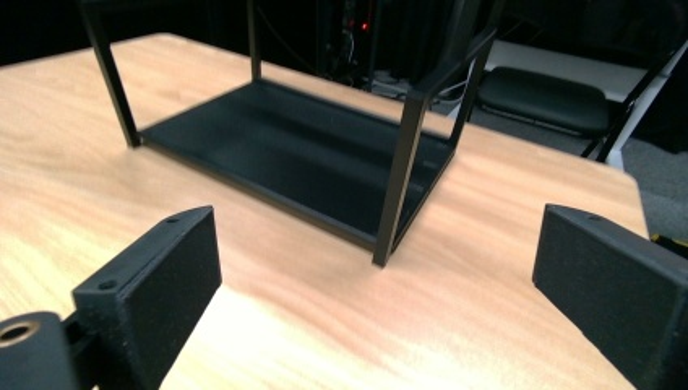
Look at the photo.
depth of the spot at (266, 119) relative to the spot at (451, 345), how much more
about 16.7 cm
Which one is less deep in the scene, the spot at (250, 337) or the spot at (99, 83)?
the spot at (250, 337)
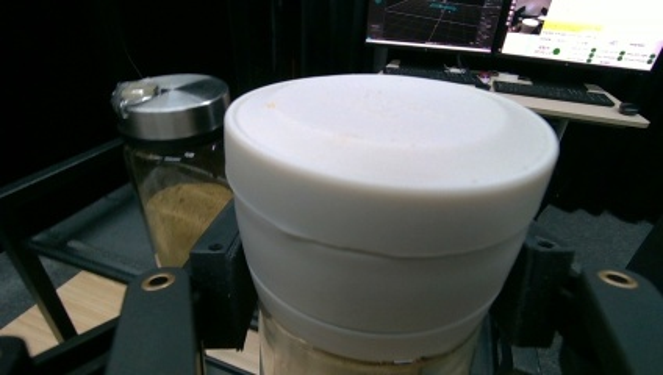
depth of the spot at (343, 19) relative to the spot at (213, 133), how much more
about 177.4 cm
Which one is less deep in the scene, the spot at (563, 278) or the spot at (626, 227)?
the spot at (563, 278)
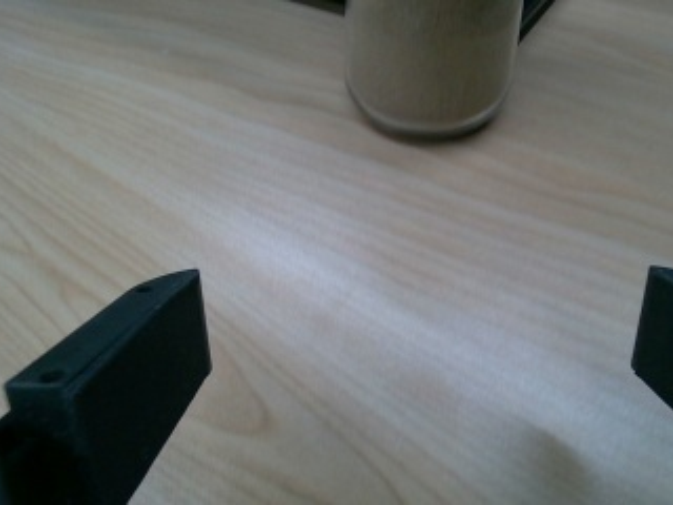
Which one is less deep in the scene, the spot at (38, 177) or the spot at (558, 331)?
the spot at (558, 331)
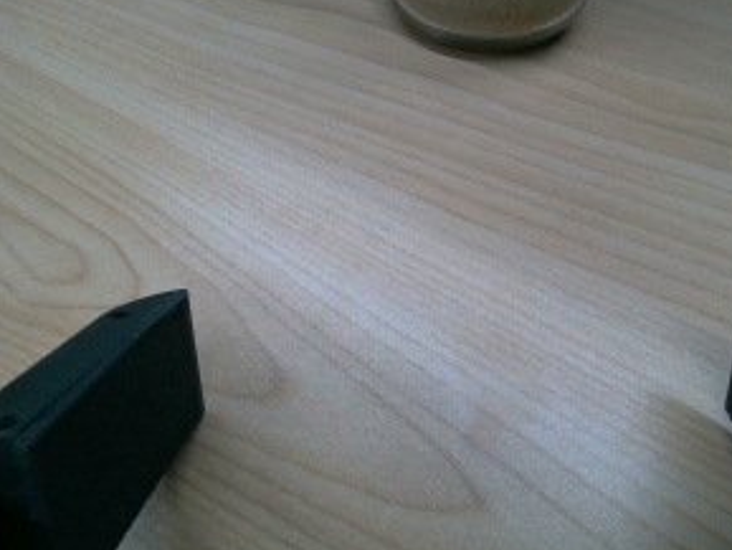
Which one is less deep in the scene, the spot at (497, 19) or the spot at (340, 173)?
the spot at (340, 173)
